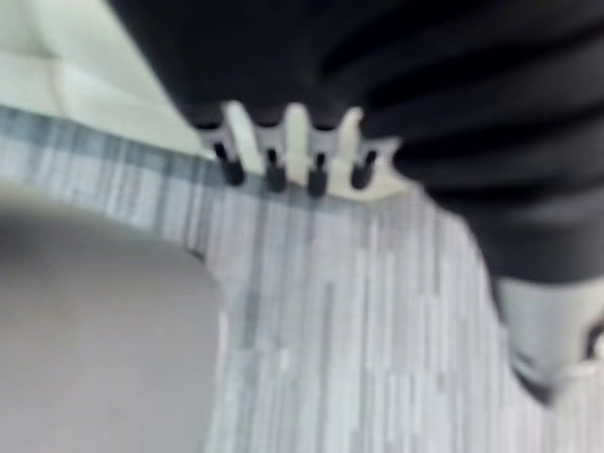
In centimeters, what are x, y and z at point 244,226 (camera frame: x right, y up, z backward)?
(-15.1, 2.4, -66.8)

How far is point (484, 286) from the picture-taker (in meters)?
1.066

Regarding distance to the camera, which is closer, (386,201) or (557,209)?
(557,209)

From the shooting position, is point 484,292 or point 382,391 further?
point 484,292

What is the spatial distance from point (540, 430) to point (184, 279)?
155.3cm

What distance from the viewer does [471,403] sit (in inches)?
37.08

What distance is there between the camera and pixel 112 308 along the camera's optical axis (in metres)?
0.080

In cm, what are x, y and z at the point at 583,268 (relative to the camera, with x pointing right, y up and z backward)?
(10.3, -1.2, -10.6)

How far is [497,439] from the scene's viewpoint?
0.978m

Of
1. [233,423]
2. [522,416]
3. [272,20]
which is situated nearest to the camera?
[272,20]

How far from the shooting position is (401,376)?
82.4 cm

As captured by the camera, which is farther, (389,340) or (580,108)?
(389,340)

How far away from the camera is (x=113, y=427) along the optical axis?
0.072 m

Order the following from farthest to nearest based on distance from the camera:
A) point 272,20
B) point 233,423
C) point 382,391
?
1. point 382,391
2. point 233,423
3. point 272,20

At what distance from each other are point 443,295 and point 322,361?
1.622 ft

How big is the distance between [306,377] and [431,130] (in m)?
0.725

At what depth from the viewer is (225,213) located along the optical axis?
649 millimetres

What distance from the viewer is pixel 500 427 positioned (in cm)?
99.2

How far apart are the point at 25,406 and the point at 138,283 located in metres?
0.038

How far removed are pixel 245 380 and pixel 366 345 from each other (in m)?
0.338

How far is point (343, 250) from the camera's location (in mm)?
792

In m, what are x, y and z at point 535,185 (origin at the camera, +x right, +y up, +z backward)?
(0.059, 0.013, -0.074)
